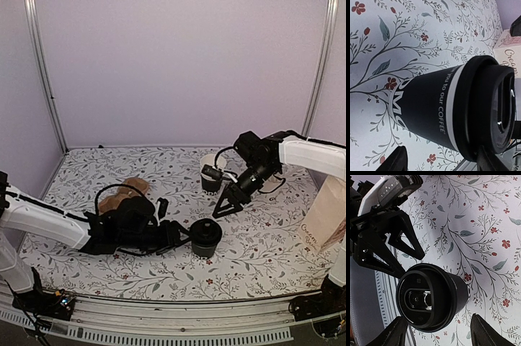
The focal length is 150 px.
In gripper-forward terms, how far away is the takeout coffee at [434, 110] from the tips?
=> Approximately 2.3 cm.
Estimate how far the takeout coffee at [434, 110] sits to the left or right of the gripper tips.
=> Left 0.5 cm.
